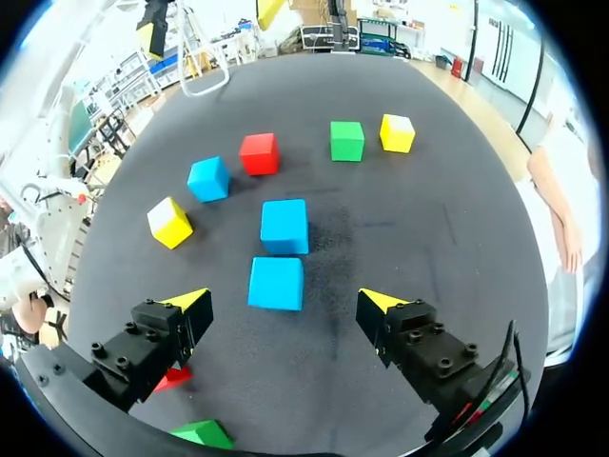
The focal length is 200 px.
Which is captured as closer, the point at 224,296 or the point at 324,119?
the point at 224,296

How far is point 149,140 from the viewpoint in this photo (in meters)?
0.296

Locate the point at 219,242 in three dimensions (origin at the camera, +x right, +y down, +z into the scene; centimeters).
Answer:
(-6.2, 1.8, 16.6)

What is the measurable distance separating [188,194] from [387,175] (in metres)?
0.208

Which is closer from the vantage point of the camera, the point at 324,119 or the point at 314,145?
the point at 314,145

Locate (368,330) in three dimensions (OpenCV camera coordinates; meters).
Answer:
(0.039, 0.056, 0.086)

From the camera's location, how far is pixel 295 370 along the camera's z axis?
10.9 cm

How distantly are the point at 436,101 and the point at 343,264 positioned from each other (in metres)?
0.352

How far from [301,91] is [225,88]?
7.37 inches

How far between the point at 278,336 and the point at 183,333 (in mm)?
77

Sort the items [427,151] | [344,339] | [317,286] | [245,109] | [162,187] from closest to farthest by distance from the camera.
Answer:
1. [344,339]
2. [317,286]
3. [427,151]
4. [162,187]
5. [245,109]

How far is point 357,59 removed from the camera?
36.5cm

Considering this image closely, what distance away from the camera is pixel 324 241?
154mm

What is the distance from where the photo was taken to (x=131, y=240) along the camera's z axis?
0.600 feet

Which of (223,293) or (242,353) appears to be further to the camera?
(223,293)

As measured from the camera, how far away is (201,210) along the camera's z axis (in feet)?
0.611

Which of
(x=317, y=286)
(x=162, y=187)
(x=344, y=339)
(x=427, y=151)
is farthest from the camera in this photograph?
(x=162, y=187)

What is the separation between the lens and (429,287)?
4.78 inches

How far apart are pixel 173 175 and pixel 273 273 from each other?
198 mm

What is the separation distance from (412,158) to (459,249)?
0.359ft

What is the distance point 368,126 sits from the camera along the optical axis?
217 millimetres

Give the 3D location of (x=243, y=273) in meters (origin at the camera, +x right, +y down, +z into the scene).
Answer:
(-0.037, 0.041, 0.150)

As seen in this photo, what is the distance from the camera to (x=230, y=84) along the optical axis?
0.354 meters
